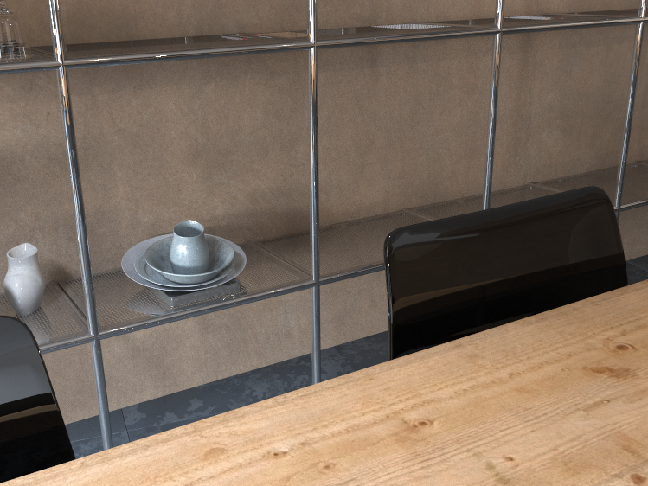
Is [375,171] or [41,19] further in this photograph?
[375,171]

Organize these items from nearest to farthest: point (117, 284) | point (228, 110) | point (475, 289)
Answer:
point (475, 289) < point (117, 284) < point (228, 110)

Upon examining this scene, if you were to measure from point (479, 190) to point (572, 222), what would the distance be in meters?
1.51

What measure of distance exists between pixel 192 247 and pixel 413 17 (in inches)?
40.5

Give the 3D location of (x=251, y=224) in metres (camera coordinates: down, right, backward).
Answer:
(-0.05, -0.21, -2.20)

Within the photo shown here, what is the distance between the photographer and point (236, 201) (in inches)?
84.8

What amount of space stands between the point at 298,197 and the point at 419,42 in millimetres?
599

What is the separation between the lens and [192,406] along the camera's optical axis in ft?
7.02

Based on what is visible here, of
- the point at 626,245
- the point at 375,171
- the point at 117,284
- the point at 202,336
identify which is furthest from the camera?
the point at 626,245

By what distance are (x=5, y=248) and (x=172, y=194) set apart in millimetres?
448

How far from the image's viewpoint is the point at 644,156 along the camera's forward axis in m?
3.09

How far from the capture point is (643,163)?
10.0 feet

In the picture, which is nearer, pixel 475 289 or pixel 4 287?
pixel 475 289

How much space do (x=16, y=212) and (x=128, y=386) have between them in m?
0.59

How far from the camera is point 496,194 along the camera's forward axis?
265 cm

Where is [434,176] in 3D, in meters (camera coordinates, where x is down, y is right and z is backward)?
(-0.22, 0.36, -2.53)

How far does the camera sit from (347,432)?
0.73 metres

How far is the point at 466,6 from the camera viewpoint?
2408 millimetres

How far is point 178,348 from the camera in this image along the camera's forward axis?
218 centimetres

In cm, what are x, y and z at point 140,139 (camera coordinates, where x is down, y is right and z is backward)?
(-26, -47, -195)

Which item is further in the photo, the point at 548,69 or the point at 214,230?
the point at 548,69

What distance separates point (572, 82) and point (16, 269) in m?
1.99

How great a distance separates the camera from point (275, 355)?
238 cm
